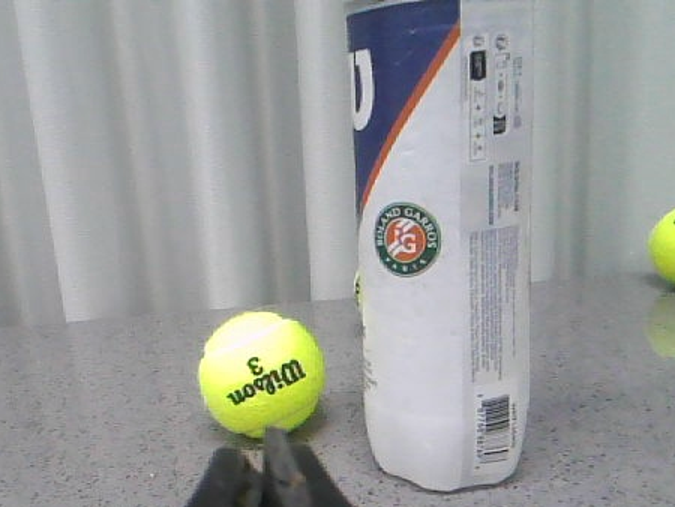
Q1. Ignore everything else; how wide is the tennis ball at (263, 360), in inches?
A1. 2.5 inches

